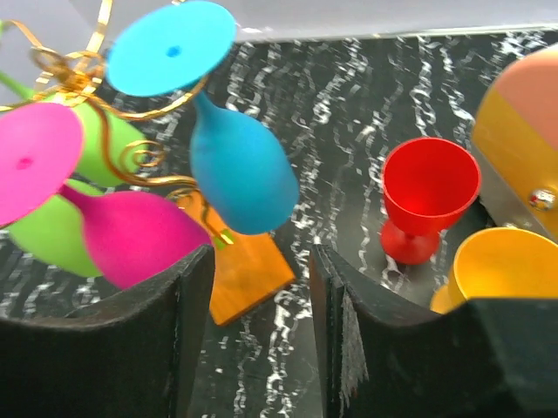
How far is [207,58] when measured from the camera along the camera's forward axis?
17.3cm

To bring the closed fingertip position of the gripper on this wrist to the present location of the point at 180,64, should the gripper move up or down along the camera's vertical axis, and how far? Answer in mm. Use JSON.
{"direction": "up", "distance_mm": 94}

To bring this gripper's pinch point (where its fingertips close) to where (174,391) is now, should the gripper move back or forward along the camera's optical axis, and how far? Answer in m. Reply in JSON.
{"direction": "back", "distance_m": 0.062}

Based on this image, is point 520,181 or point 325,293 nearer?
point 325,293

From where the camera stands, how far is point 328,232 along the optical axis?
0.484 meters

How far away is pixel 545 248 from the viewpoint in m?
0.262

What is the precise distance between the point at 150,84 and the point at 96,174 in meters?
0.249

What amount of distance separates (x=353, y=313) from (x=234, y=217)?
214 millimetres

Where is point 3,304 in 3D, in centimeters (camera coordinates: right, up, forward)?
(-46.2, -15.4, 56.6)

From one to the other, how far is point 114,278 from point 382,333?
236 mm

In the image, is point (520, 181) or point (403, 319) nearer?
point (403, 319)

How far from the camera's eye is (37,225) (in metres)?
0.263

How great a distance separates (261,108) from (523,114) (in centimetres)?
41.6

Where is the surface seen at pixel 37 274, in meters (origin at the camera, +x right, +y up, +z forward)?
(-0.412, -0.106, 0.575)

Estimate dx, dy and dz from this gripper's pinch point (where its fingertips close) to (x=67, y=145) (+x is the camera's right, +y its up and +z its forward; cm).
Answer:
(-9.8, 5.0, 2.1)

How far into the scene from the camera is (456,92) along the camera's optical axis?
53.2 cm

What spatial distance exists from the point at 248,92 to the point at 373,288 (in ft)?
1.983

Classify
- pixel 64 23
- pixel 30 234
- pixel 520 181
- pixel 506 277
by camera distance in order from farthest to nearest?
pixel 64 23 → pixel 520 181 → pixel 506 277 → pixel 30 234

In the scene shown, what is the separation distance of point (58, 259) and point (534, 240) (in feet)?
1.282

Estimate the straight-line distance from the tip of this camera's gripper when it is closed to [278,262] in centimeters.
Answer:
31.5

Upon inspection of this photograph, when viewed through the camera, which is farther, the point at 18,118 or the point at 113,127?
the point at 113,127

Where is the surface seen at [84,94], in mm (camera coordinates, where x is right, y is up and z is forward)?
(-136, 82, 235)

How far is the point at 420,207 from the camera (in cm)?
39.1

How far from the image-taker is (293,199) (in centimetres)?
30.4

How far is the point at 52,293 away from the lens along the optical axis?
55.2cm

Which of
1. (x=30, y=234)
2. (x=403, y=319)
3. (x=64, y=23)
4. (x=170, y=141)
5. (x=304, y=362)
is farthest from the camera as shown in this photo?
(x=64, y=23)

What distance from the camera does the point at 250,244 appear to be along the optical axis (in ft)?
1.578
